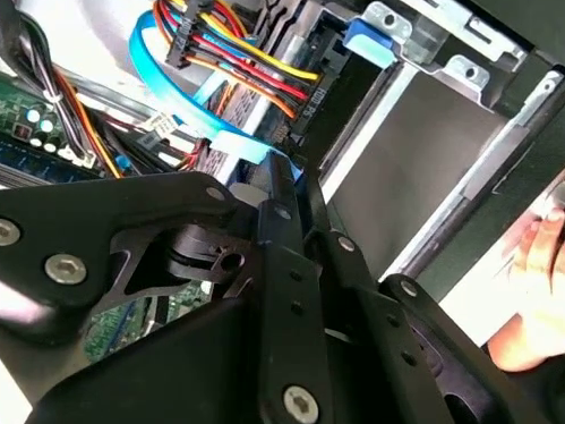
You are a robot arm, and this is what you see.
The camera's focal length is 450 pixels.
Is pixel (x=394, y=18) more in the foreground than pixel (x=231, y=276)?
no
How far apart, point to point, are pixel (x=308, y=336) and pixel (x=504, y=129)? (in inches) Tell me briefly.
Somewhere around 4.9 in.
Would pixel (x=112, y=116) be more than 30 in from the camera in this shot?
no
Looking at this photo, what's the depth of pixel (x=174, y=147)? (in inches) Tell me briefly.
The camera is 10.5 in from pixel (x=174, y=147).
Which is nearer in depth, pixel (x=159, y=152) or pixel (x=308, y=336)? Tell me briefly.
Pixel (x=308, y=336).
